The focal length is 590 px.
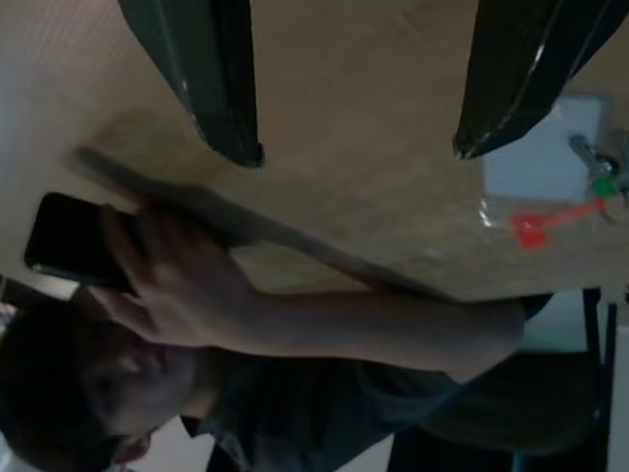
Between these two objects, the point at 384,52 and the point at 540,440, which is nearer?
the point at 384,52

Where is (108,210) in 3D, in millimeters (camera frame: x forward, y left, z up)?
(451, 156, 19)

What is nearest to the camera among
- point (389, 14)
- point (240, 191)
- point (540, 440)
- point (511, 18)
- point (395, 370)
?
point (511, 18)

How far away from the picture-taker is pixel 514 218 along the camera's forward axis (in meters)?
0.35

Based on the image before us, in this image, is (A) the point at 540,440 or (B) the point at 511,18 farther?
(A) the point at 540,440

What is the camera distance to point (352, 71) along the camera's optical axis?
26.7 cm

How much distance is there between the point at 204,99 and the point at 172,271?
35.3 cm

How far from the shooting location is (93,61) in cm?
31.3

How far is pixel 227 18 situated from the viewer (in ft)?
0.24

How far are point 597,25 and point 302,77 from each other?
21.9 centimetres

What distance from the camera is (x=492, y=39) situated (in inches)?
3.55

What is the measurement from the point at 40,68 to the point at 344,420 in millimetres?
415

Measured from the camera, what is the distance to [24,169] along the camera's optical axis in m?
0.48

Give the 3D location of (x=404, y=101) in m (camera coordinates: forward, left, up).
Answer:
(0.276, -0.042, 0.063)

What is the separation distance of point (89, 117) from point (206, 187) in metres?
0.09

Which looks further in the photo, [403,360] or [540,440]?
[540,440]

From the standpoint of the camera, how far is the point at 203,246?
43.9 cm

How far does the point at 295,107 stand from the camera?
0.996 ft

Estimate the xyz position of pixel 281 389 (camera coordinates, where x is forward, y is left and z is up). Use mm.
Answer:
(632, 35, -163)

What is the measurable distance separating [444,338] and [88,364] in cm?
35.6

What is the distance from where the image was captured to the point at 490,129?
0.307ft

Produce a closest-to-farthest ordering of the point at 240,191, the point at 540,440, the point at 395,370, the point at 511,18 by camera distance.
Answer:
the point at 511,18, the point at 240,191, the point at 395,370, the point at 540,440

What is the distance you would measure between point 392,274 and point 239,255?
0.460 feet
